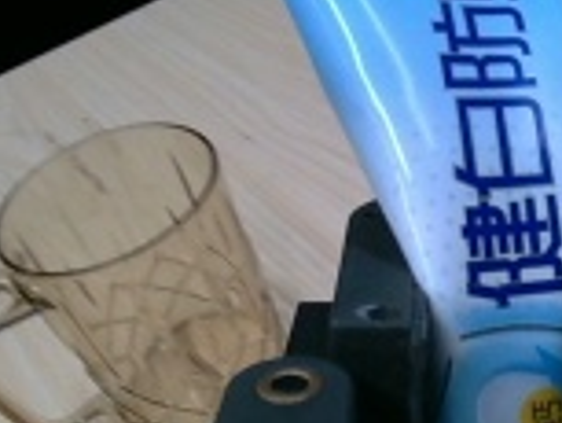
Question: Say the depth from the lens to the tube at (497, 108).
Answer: 3.3 in

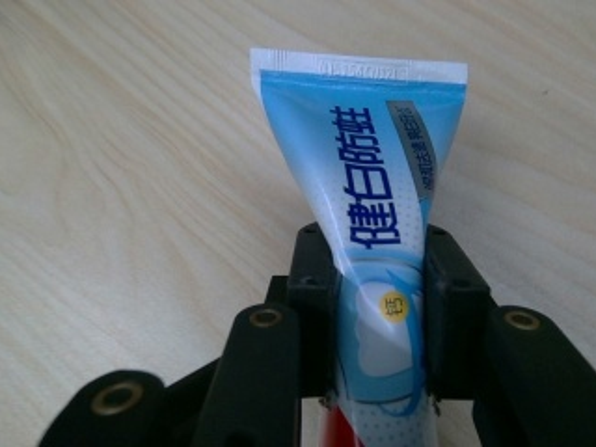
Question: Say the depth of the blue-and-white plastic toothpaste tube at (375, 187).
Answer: 3.4 in

